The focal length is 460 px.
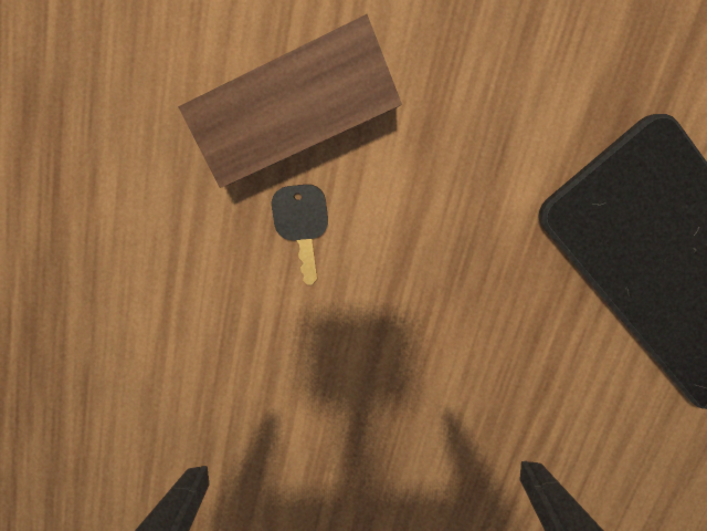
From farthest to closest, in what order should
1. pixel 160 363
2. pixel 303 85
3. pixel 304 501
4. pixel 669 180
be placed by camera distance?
pixel 304 501 > pixel 160 363 > pixel 669 180 > pixel 303 85

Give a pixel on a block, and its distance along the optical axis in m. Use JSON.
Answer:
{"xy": [292, 103], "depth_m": 0.192}

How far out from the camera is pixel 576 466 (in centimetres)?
27.7

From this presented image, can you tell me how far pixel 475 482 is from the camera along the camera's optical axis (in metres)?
0.28

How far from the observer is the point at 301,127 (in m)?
0.20

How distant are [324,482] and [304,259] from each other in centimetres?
14.4

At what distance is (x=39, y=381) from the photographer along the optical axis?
10.48 inches

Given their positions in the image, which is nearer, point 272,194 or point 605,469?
point 272,194

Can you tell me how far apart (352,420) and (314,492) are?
57 millimetres

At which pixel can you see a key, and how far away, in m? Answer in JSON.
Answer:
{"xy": [301, 221], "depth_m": 0.235}

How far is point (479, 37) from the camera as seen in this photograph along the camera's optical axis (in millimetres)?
213

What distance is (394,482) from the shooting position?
0.28 meters

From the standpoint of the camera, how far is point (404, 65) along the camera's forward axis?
217 millimetres

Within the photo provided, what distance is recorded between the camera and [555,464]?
0.909 ft

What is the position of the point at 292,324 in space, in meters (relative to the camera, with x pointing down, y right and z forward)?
(0.033, -0.034, 0.254)

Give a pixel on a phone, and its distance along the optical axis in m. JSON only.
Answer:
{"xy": [644, 242], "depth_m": 0.230}

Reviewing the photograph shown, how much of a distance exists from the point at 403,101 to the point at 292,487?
0.23 metres

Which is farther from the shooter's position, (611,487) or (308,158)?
(611,487)

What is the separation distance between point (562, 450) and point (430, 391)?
3.56 inches

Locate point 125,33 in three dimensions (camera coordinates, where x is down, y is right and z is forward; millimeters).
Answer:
(-109, -107, 215)
